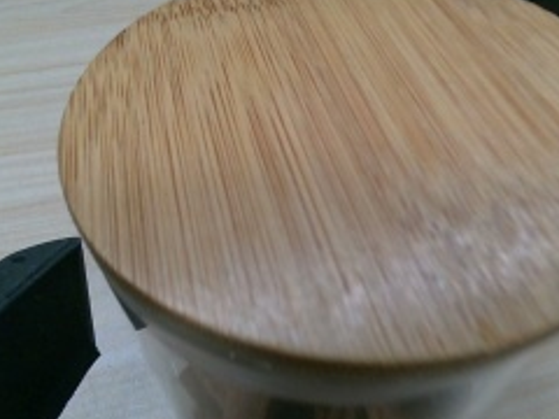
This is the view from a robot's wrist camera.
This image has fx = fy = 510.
Distance between pixel (40,117) and the round bamboo lid at (355,147) please
[centimetres] Digits only. Answer: 17.8
Distance between pixel (357,77) and pixel (171,110) please
[centimetres] Digits only. Answer: 2.5
Distance between pixel (222,80) and pixel (24,64) please
[centimetres] Digits only. Answer: 19.6
Distance between pixel (439,348) and pixel (504,354) please
[centimetres] Digits only. Answer: 0.6
Of pixel (222,80) and pixel (40,117), which has the smaller depth? Answer: pixel (222,80)
